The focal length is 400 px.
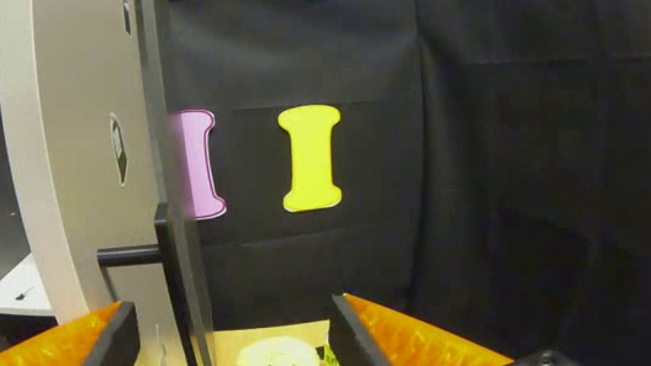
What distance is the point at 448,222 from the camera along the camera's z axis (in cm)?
110.3

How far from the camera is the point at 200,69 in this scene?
3.067 feet

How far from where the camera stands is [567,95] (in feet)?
2.302

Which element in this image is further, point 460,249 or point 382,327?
point 460,249

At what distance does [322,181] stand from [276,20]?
0.501 metres

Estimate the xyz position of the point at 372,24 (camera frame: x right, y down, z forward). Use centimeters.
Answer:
(14.6, -48.2, 101.3)

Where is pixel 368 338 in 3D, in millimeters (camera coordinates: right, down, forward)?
(16, 56, 120)

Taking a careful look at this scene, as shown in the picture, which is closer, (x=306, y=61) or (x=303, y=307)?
(x=306, y=61)

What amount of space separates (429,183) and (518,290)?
0.427 metres

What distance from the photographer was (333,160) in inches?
42.47

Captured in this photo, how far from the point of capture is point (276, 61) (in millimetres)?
977

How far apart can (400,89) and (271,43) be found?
0.376m

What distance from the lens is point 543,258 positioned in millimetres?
814

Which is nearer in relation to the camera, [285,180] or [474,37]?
[474,37]

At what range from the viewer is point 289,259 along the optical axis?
112.1cm

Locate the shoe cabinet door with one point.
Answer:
(58, 84)

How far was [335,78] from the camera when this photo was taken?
102.5 centimetres

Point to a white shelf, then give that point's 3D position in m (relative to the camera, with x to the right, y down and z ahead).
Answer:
[17, 292], at (-0.472, 0.225, 0.490)

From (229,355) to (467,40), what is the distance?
100.4 centimetres
